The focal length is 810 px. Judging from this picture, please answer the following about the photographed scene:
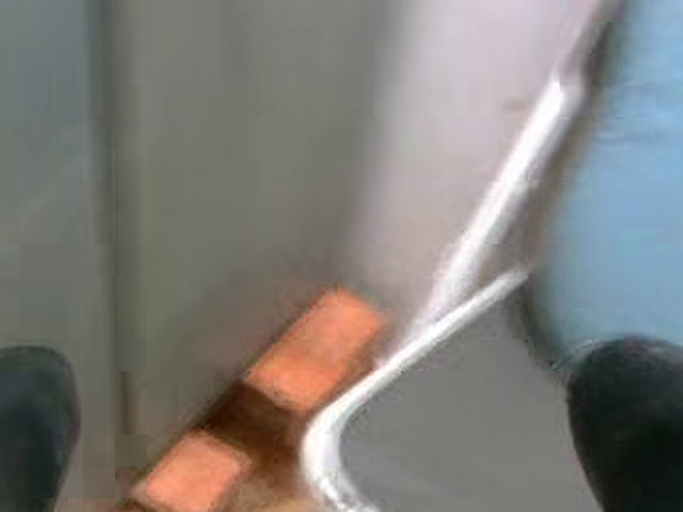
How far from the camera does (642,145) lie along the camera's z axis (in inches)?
22.29

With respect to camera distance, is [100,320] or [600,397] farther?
[100,320]

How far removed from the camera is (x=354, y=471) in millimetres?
545

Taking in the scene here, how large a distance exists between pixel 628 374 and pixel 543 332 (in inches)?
21.88

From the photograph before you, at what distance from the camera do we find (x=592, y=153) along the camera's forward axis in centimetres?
58.7

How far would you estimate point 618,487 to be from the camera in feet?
0.29

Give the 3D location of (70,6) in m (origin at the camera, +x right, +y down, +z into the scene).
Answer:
(-0.144, -0.132, 0.432)

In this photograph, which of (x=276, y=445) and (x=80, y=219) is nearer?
(x=80, y=219)

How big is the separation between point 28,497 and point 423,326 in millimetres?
624

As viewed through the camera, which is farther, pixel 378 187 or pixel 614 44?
pixel 378 187

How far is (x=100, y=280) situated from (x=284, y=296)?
0.35 m

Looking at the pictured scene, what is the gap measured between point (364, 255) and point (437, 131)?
18.3cm

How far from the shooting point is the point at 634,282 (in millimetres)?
578

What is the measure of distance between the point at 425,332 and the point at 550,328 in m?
0.10

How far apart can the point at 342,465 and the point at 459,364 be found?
147 mm

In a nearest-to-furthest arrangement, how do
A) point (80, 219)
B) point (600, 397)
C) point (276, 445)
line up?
point (600, 397), point (80, 219), point (276, 445)

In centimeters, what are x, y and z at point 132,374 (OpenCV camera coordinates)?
(-17.0, 9.5, 63.9)

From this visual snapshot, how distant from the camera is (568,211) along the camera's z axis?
0.60 metres

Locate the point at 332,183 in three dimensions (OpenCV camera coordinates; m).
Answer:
(-0.011, -0.076, 0.874)

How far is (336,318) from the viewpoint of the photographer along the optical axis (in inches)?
38.35

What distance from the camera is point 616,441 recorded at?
0.09 meters

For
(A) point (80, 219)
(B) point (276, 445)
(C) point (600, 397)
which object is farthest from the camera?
(B) point (276, 445)

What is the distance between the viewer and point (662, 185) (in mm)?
562
